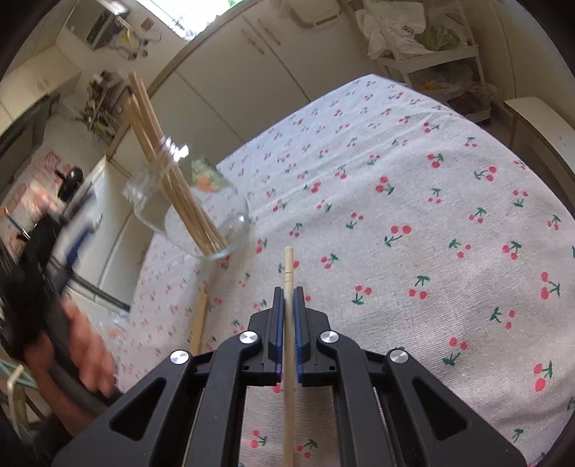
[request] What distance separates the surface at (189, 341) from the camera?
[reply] around 0.179 meters
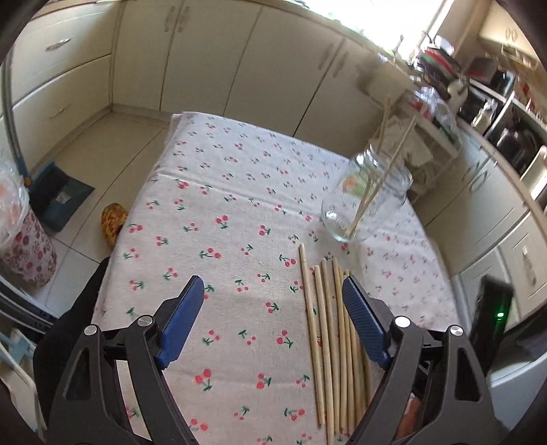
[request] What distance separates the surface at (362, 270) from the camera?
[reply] around 0.253 meters
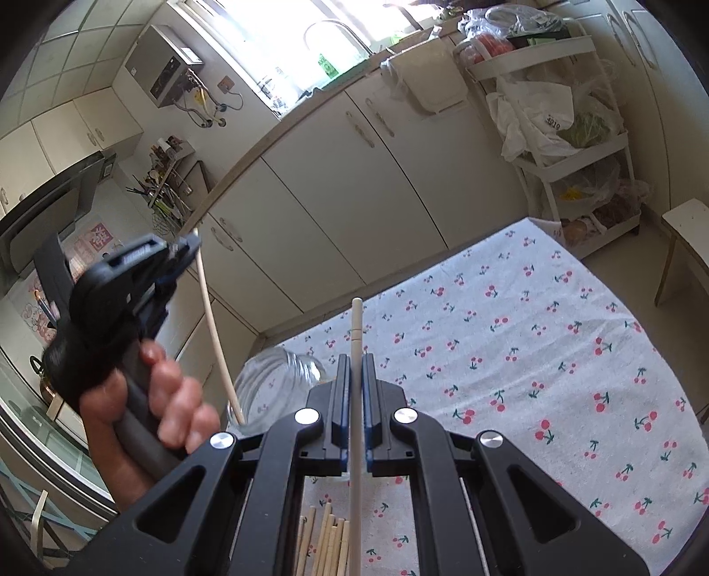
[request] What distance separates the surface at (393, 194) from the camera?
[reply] around 0.862 meters
